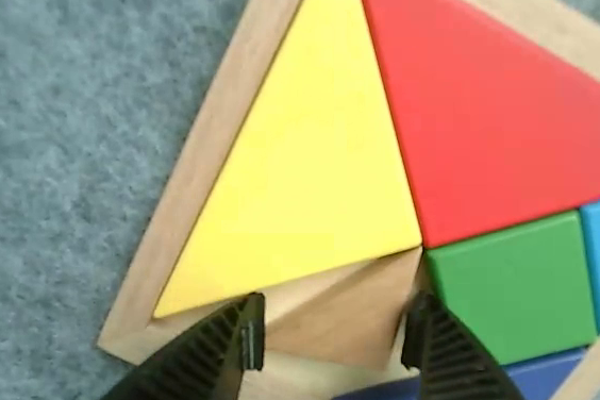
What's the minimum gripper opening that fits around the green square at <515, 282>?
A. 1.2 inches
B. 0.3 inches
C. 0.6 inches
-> A. 1.2 inches
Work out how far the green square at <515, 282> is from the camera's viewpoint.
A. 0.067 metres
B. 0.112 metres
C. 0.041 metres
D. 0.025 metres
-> B. 0.112 metres
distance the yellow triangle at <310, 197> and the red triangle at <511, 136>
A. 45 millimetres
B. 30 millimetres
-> A. 45 millimetres
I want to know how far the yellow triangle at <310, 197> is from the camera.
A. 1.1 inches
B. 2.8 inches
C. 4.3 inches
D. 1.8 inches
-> C. 4.3 inches
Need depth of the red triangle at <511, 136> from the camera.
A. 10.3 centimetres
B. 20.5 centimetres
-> A. 10.3 centimetres
